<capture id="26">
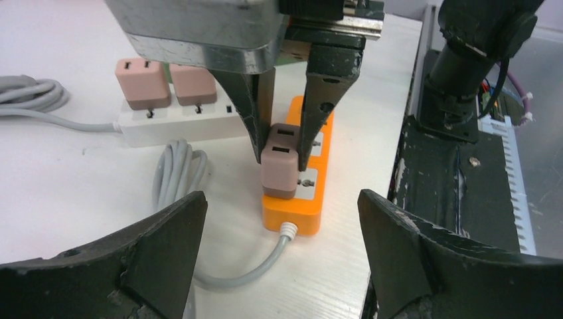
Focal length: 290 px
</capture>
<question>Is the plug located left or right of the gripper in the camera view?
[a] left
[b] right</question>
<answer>[a] left</answer>
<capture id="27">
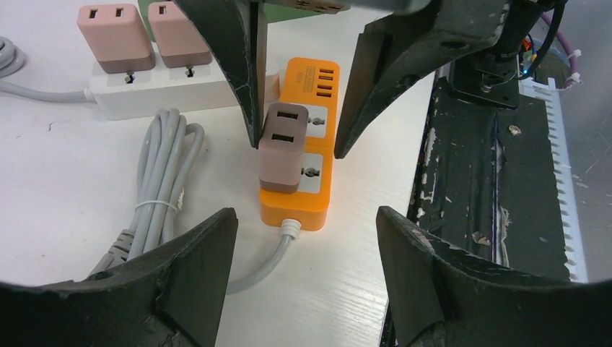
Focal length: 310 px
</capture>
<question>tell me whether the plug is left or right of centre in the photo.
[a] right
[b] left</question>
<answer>[b] left</answer>
